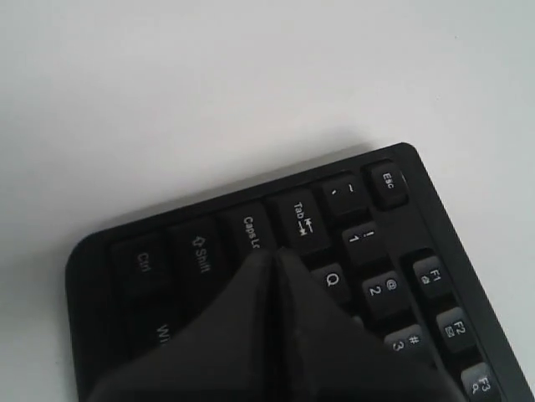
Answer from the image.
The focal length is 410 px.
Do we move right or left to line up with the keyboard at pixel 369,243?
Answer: Hmm, right.
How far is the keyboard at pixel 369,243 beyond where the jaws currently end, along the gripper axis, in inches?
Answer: 1.3 in from the fingertips.
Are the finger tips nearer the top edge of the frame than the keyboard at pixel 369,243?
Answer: No.
